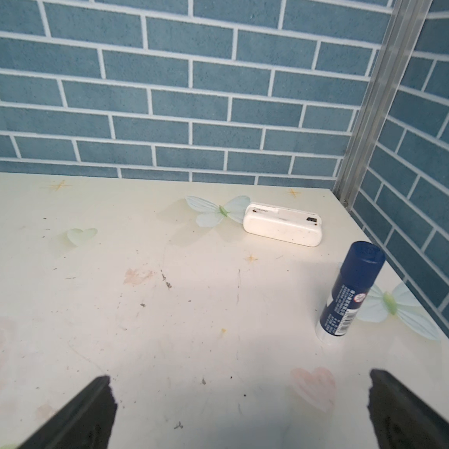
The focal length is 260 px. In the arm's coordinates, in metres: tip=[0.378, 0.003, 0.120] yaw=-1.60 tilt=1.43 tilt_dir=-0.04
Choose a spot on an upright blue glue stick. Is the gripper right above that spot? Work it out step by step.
Upright blue glue stick: pixel (352, 291)
Where the gripper would land: below the picture
Gap right in the picture ≈ 0.095 m
Gap up in the picture ≈ 0.097 m
Picture right, in the arm's axes = (cos(yaw), sin(yaw)) = (cos(-1.60), sin(-1.60)) = (-0.029, -1.000)
Picture up, in the arm's axes = (-sin(yaw), cos(yaw)) = (1.000, -0.029)
Move = gap right × picture right + gap up × picture up = 0.095 × (-0.029, -1.000) + 0.097 × (1.000, -0.029) = (0.094, -0.098) m
Goal = tip + move = (0.378, 0.003) + (0.094, -0.098) = (0.472, -0.095) m
Distance to move = √(0.094² + (-0.098)²) = 0.136 m
Lined up (within 0.02 m)? 0.136 ≥ 0.02, so no
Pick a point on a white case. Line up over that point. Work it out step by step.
White case: pixel (284, 224)
Where the gripper would land: below the picture
Gap right in the picture ≈ 0.071 m
Gap up in the picture ≈ 0.242 m
Picture right, in the arm's axes = (cos(yaw), sin(yaw)) = (cos(-1.60), sin(-1.60)) = (-0.029, -1.000)
Picture up, in the arm's axes = (-sin(yaw), cos(yaw)) = (1.000, -0.029)
Move = gap right × picture right + gap up × picture up = 0.071 × (-0.029, -1.000) + 0.242 × (1.000, -0.029) = (0.240, -0.078) m
Goal = tip + move = (0.378, 0.003) + (0.240, -0.078) = (0.618, -0.075) m
Distance to move = √(0.240² + (-0.078)²) = 0.252 m
Lined up to begin with (within 0.02 m)? 0.252 ≥ 0.02, so no
